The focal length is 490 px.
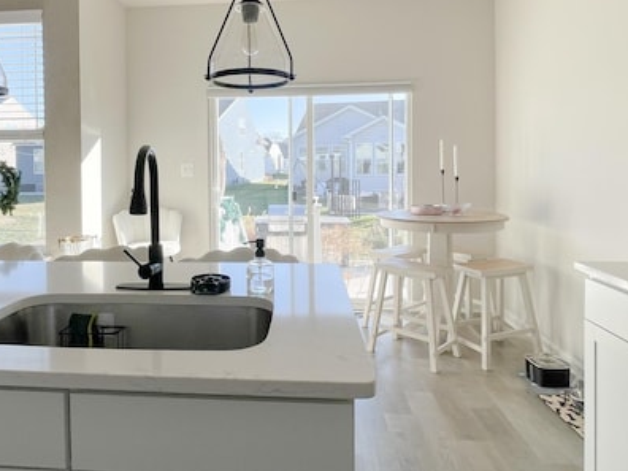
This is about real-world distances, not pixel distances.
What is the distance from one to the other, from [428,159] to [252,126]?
158cm

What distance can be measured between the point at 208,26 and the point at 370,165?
75.4 inches

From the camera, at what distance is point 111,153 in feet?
12.7

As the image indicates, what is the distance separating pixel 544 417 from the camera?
266cm

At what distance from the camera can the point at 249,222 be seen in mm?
4353

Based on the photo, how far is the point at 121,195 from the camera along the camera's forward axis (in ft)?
13.5

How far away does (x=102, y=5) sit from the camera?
3607mm

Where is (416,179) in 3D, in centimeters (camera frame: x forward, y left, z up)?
(436, -87, 50)

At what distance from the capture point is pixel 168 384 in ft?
2.66

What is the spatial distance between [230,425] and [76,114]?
3143 millimetres

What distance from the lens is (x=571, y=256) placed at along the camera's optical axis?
3.16m

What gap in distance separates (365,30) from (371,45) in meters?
0.14

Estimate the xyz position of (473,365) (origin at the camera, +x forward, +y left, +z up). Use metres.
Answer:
(3.27, -0.96, -0.78)

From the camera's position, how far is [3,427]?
0.82 metres

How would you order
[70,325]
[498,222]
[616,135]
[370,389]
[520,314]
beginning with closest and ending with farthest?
1. [370,389]
2. [70,325]
3. [616,135]
4. [498,222]
5. [520,314]

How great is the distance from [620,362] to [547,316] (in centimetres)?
195

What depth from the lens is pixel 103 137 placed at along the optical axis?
371cm

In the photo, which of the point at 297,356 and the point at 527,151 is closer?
the point at 297,356

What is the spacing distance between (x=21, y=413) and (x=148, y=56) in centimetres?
399

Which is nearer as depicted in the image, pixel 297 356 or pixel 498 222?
pixel 297 356

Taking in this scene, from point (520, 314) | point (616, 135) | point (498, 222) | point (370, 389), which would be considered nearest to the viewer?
point (370, 389)

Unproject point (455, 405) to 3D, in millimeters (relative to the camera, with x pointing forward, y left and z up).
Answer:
(2733, -706, -848)

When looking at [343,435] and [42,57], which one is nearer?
[343,435]
